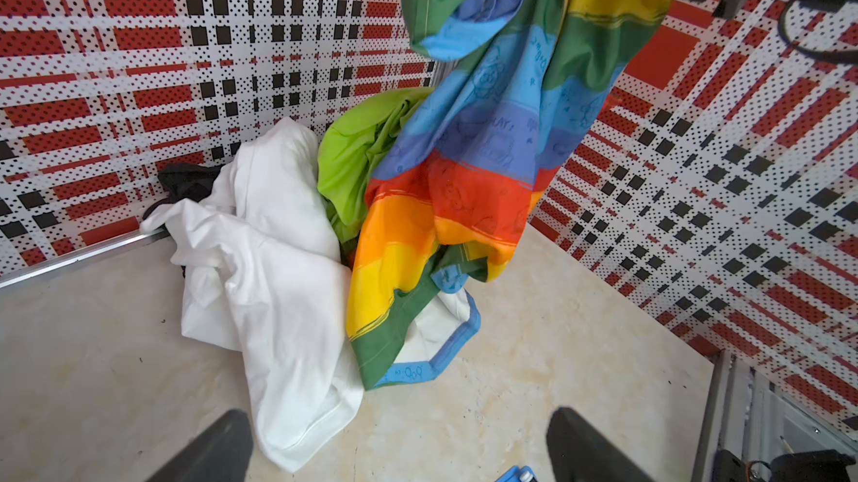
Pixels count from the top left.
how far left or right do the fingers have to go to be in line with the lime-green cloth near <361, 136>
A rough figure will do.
4 centimetres to the left
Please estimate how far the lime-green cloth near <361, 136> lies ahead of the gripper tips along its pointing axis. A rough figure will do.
~31 centimetres
